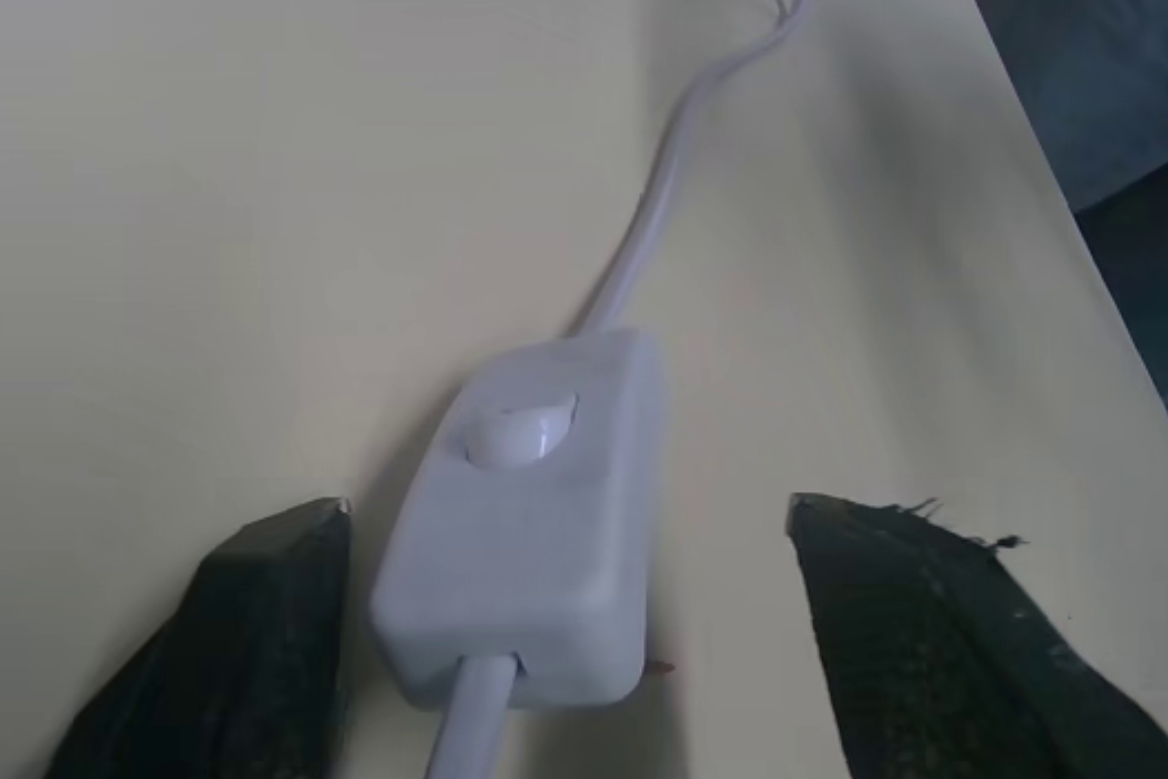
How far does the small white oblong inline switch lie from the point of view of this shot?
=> 9.6 cm
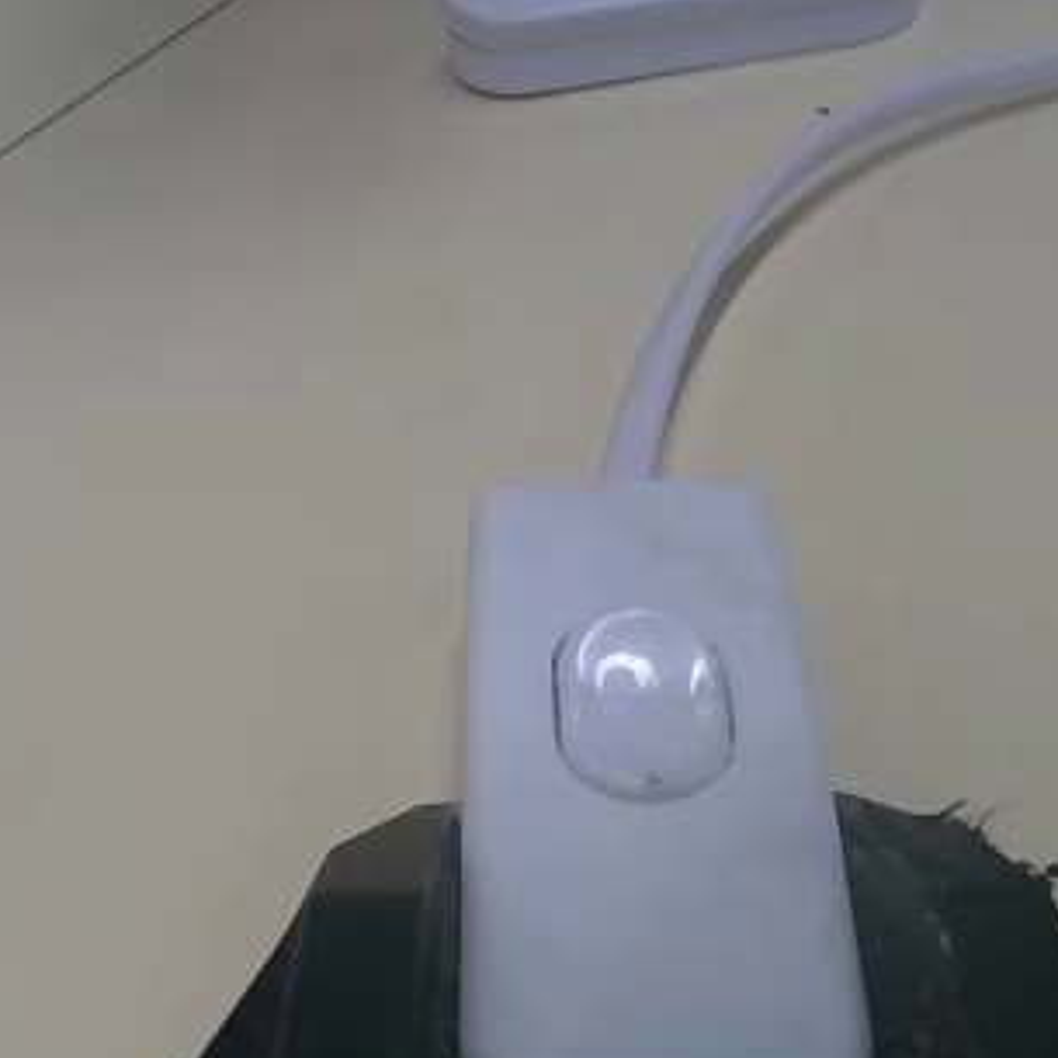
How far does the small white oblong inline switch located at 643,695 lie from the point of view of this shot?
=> 9.4 cm
